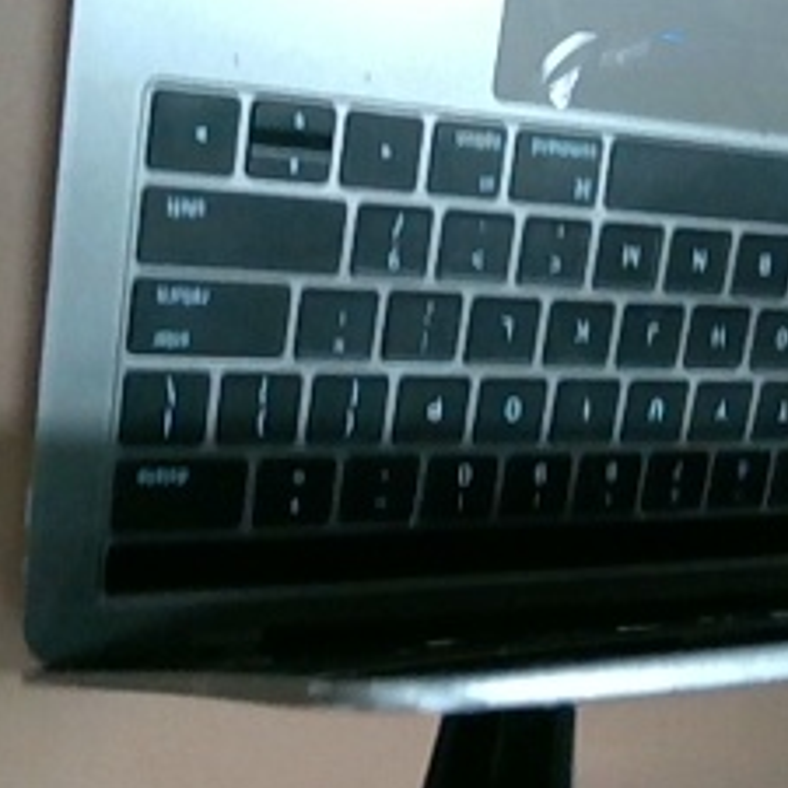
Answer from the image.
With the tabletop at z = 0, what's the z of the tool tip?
14.0 centimetres.
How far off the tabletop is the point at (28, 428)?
0.0 centimetres.
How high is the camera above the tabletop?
27.1 centimetres.
